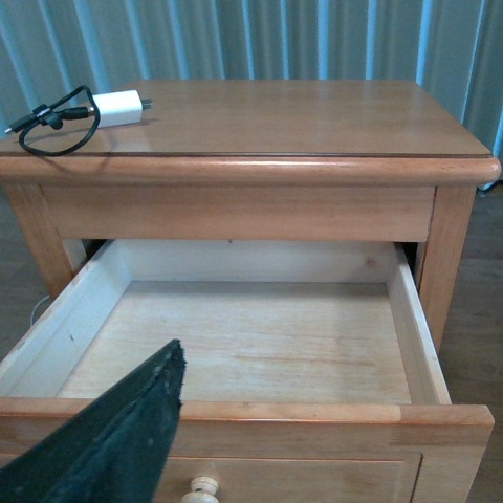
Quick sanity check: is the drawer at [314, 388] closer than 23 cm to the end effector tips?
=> No.
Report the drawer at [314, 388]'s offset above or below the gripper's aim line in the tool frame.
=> Down 24.0 cm.
